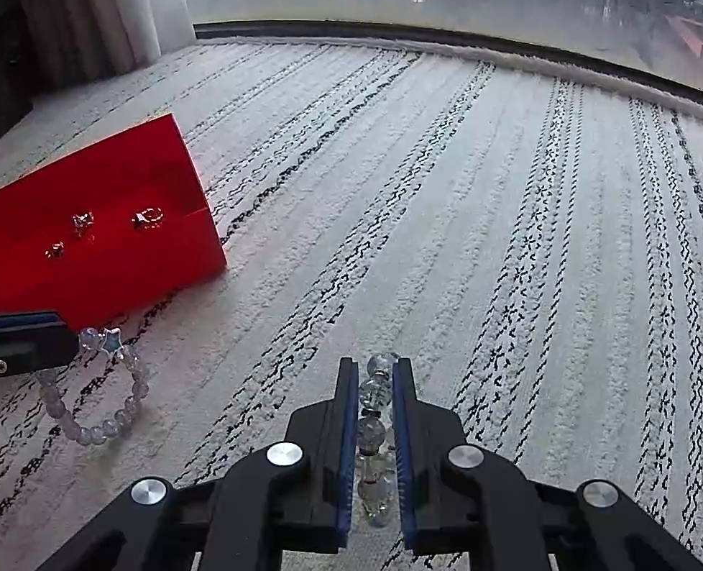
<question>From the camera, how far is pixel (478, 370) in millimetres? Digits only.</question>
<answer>225</answer>
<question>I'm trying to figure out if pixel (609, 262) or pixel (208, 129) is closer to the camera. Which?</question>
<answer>pixel (609, 262)</answer>
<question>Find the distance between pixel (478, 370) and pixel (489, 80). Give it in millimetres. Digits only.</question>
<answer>407</answer>
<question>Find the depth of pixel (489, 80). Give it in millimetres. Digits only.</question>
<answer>484</answer>
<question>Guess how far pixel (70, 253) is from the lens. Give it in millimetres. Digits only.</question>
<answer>314</answer>
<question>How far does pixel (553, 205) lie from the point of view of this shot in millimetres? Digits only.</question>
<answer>312</answer>
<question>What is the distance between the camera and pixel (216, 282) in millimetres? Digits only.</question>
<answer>283</answer>
